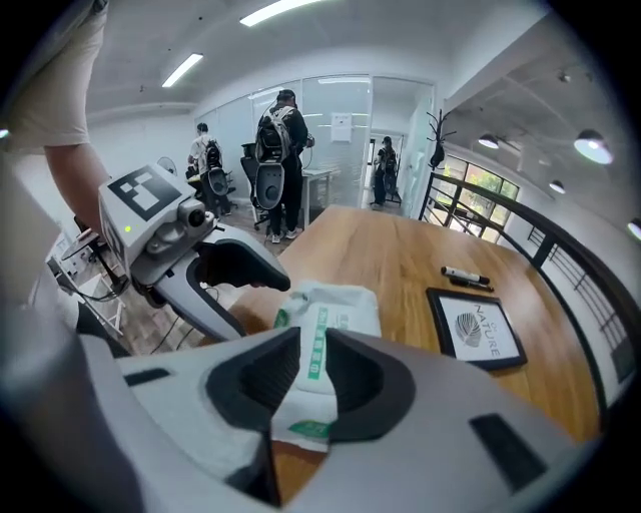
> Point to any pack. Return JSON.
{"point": [336, 311]}
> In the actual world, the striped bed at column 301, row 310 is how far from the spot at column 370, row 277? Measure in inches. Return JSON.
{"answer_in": null}
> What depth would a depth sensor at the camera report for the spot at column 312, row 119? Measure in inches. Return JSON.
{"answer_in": 76.6}
